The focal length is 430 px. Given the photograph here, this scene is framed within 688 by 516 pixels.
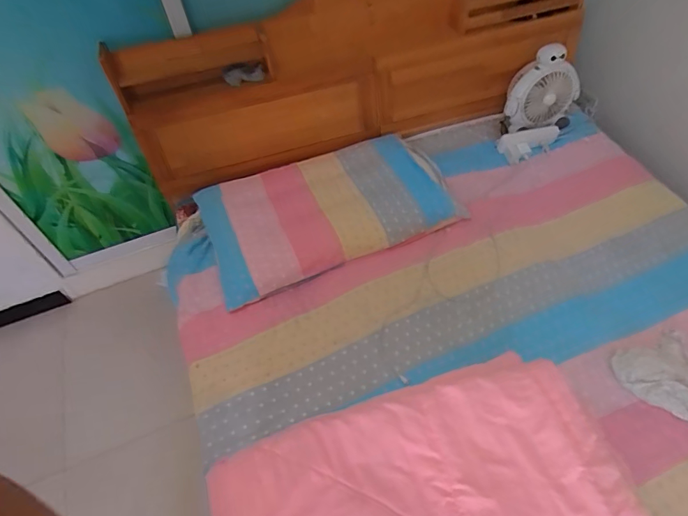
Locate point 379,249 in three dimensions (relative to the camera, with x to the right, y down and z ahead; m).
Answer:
(0.099, -0.024, 1.200)

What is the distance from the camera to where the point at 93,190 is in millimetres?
1619

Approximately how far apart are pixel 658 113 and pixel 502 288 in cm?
111.7

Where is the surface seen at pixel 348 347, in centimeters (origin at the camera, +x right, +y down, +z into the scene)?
(1.2, 22.0, 106.5)

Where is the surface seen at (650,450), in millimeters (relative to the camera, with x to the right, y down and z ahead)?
(606, 381, 853)

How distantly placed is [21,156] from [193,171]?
645 millimetres

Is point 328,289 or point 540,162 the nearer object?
point 328,289

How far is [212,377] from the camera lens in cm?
105.0

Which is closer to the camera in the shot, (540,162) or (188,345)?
(188,345)

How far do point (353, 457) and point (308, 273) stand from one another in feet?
2.14

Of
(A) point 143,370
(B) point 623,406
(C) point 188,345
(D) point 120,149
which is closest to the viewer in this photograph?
(B) point 623,406

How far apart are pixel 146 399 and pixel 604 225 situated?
5.337ft

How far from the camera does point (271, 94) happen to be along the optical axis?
1311mm

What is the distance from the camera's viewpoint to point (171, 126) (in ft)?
4.31

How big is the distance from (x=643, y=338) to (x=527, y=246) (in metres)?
0.35

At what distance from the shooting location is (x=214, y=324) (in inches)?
44.82

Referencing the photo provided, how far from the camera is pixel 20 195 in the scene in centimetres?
157.5

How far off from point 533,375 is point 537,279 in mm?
549

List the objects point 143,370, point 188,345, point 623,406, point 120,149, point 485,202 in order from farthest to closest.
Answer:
point 143,370 > point 120,149 > point 485,202 > point 188,345 > point 623,406

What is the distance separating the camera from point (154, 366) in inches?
66.59

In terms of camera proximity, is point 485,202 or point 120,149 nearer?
point 485,202

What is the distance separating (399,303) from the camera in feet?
3.67

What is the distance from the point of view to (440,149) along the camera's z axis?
4.737ft
